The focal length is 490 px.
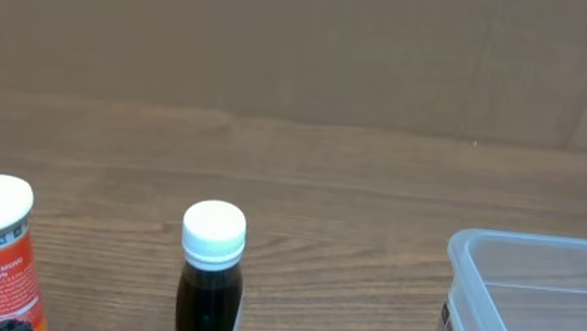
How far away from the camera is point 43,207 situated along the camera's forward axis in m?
0.39

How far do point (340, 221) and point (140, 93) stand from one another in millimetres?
315

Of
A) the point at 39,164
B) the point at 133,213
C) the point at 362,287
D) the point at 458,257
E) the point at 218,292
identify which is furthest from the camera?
the point at 39,164

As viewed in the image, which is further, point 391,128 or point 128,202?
point 391,128

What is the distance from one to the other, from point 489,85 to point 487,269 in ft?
1.26

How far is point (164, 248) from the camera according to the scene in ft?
1.20

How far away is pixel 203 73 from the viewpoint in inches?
22.91

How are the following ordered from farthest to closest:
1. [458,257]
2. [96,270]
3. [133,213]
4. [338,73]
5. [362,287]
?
[338,73]
[133,213]
[362,287]
[96,270]
[458,257]

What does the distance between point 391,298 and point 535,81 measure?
0.38m

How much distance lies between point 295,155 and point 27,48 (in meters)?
0.35

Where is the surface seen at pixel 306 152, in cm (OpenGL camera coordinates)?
(1.3, 1.4, -53.8)

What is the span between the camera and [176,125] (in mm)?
553

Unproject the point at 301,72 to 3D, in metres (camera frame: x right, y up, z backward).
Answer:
(0.009, 0.111, -0.582)

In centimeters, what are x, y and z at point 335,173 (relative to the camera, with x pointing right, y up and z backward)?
(4.3, -0.9, -50.6)

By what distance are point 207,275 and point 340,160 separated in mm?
331

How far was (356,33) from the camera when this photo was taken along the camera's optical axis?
1.841ft

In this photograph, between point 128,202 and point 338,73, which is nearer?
point 128,202

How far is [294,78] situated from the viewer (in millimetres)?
585

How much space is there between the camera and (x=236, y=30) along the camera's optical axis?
1.826 feet

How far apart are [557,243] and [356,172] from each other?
0.867 ft

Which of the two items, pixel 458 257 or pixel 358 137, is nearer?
pixel 458 257

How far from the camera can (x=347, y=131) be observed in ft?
1.97

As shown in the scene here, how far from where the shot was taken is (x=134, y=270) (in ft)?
1.11
